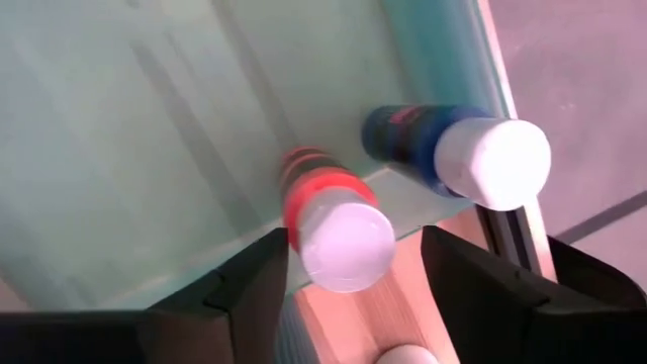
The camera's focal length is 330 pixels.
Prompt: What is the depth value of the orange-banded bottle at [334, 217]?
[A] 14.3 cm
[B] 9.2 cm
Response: B

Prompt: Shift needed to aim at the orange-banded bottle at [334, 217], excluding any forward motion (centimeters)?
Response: 0.9 cm to the left, 1.4 cm up

